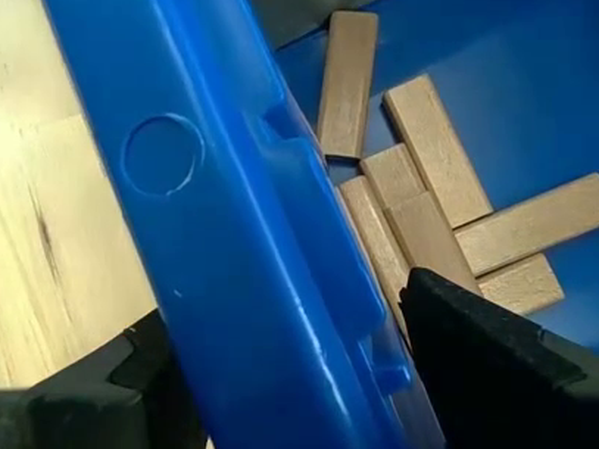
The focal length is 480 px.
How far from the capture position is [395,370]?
0.068 m

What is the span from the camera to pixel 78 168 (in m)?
0.223

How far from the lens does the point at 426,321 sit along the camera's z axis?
95 millimetres

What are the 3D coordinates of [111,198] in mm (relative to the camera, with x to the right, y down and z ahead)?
(-90, -13, 224)

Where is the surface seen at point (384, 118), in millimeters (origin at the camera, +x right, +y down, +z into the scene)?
(46, -57, 261)

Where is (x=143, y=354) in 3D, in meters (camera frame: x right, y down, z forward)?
(-0.022, 0.018, 0.066)

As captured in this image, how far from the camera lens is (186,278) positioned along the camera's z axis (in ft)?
0.184

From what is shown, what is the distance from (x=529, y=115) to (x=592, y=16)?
66mm

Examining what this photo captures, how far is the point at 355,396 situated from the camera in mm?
56

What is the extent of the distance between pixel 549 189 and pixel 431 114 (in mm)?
73

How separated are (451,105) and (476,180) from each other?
0.146 ft

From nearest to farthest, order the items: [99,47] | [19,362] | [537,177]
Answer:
[99,47], [19,362], [537,177]

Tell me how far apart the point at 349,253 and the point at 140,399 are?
31mm

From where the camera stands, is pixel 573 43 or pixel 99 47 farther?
pixel 573 43

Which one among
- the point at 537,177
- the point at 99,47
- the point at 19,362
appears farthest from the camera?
the point at 537,177

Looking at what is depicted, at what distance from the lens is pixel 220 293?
56 mm

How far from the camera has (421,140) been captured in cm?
25.0

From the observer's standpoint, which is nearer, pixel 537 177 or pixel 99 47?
pixel 99 47

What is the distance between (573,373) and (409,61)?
231 mm

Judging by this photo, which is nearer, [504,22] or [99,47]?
[99,47]

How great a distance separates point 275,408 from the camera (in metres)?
0.055

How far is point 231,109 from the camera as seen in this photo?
6.0cm

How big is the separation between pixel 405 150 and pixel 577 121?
0.094 metres
